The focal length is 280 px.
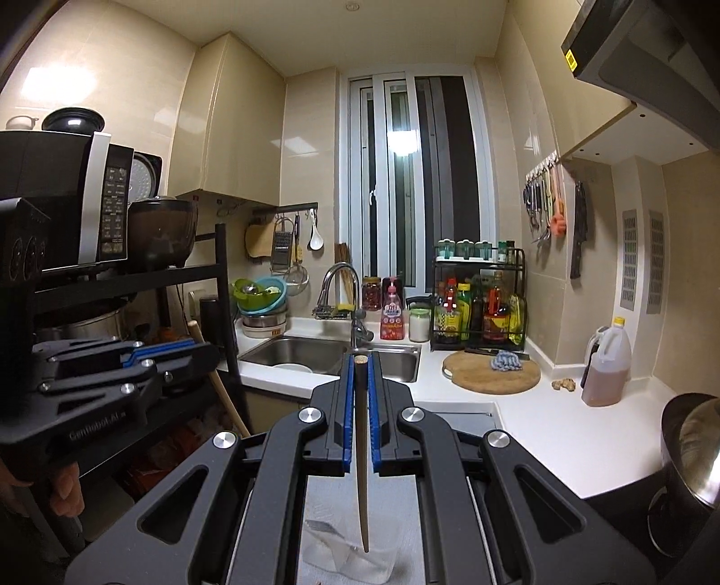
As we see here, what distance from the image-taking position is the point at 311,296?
1373 millimetres

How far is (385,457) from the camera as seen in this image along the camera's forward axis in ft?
0.217

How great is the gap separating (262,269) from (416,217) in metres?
0.848

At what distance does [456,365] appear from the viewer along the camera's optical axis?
88.4cm

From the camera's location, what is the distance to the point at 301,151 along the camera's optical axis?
1.279 metres

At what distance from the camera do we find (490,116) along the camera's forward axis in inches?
40.51

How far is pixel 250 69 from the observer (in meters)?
0.899

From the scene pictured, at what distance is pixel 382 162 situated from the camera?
1303 millimetres

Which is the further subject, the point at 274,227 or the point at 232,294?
the point at 274,227

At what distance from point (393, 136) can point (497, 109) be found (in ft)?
1.863

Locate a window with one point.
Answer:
[414, 180]

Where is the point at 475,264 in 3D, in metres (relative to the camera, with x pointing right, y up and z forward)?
(0.466, 0.121, 1.040)

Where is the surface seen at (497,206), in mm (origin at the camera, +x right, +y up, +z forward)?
(627, 402, 1099)

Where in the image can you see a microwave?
(68, 198)

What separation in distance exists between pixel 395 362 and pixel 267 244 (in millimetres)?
873

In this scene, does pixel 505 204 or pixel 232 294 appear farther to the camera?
pixel 232 294

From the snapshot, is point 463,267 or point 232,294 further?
point 232,294

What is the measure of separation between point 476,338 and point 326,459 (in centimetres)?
112.5

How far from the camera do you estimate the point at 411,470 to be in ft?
0.215
